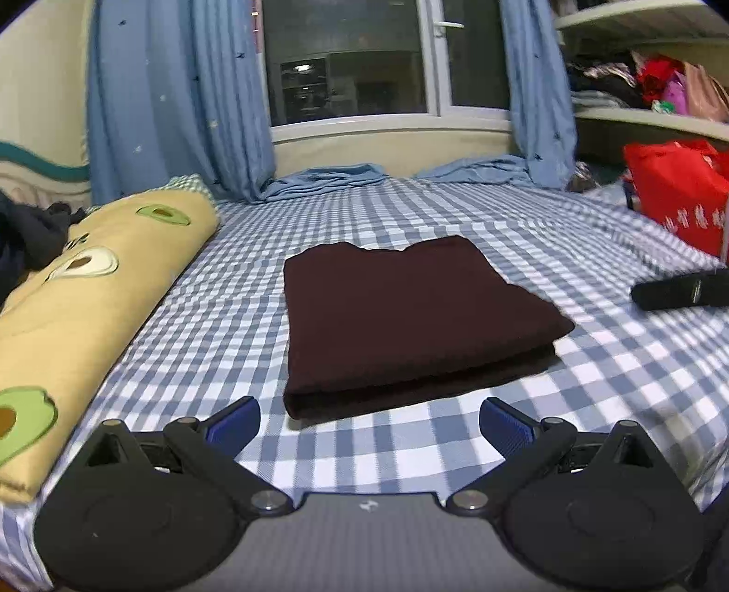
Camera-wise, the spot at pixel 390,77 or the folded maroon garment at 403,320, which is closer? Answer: folded maroon garment at 403,320
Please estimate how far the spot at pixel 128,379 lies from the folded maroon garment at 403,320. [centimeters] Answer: 35.3
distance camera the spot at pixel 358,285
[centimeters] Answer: 46.5
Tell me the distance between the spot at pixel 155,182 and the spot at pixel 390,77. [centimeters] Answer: 122.8
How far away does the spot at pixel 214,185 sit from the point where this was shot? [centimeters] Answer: 136.7
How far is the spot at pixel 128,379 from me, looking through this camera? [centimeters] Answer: 35.4
